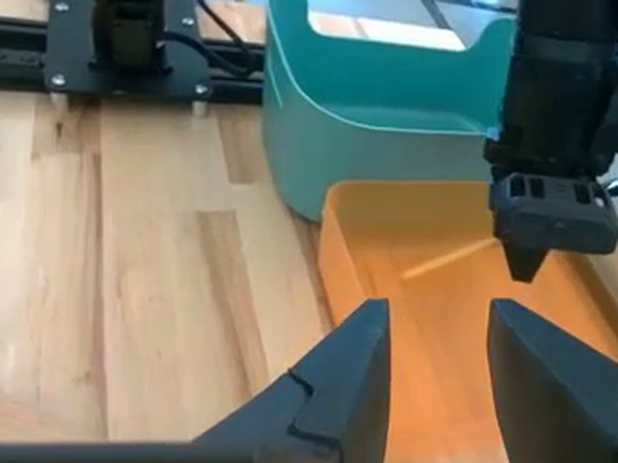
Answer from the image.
Depth reading at the point at (309, 304)?
(A) 148 mm
(B) 87 mm
(C) 422 mm
(D) 250 mm
Answer: (C) 422 mm
Tell me the distance between the camera and the point at (64, 160).
(A) 273 mm
(B) 162 mm
(C) 461 mm
(D) 779 mm
Answer: (C) 461 mm
How far does the camera sit from the point at (557, 173)?
(A) 149 mm
(B) 211 mm
(C) 299 mm
(D) 105 mm
Answer: (C) 299 mm
The point at (146, 409) and the point at (369, 11): which one is nearer to the camera?
(A) the point at (146, 409)
(B) the point at (369, 11)
Answer: (A) the point at (146, 409)
Depth-wise, which is further back, the point at (397, 17) or the point at (604, 215)?
(A) the point at (397, 17)
(B) the point at (604, 215)
Answer: (A) the point at (397, 17)
